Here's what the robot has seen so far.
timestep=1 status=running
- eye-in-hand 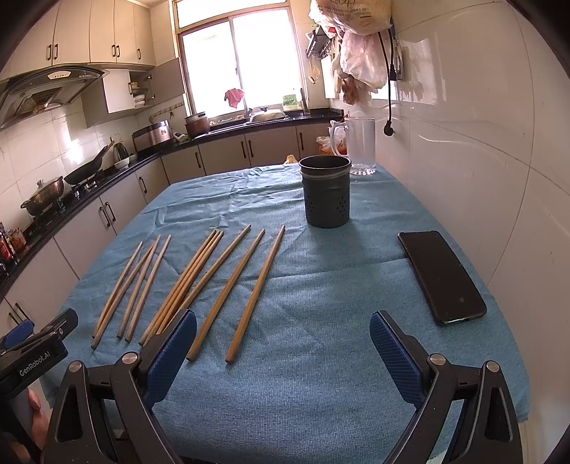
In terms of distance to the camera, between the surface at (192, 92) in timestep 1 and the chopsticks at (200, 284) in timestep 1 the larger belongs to the surface at (192, 92) in timestep 1.
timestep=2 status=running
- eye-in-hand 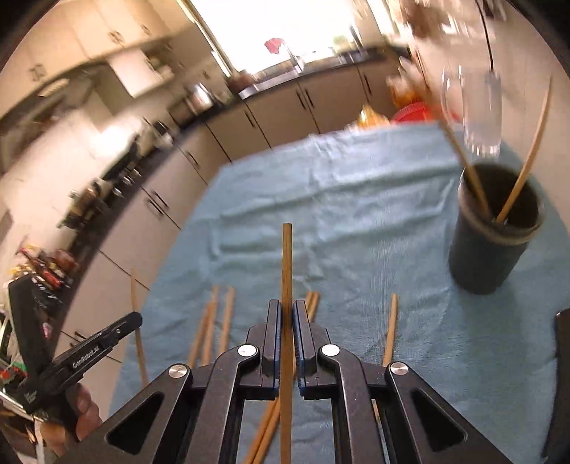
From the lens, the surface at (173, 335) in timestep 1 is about 0.08m away.
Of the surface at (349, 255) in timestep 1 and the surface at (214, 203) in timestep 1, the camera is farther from the surface at (214, 203) in timestep 1.
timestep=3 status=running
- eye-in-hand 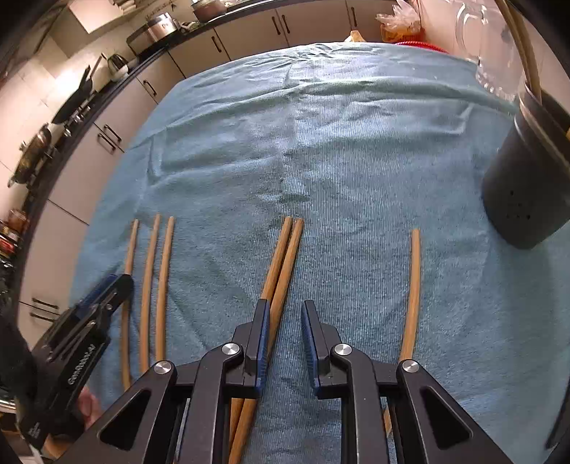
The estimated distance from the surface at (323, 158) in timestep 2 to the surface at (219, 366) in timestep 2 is 0.41m.
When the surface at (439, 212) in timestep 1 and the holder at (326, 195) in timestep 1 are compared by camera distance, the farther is the surface at (439, 212) in timestep 1.
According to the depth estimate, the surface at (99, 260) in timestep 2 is 0.69m from the camera.
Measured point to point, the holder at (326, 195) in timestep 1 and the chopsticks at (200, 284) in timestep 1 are 0.22m apart.
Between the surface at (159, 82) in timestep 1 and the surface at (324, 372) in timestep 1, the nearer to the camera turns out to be the surface at (324, 372) in timestep 1.
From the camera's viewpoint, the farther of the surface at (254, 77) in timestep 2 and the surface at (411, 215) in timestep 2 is the surface at (254, 77) in timestep 2.
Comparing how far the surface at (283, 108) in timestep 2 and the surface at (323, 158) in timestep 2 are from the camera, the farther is the surface at (283, 108) in timestep 2.
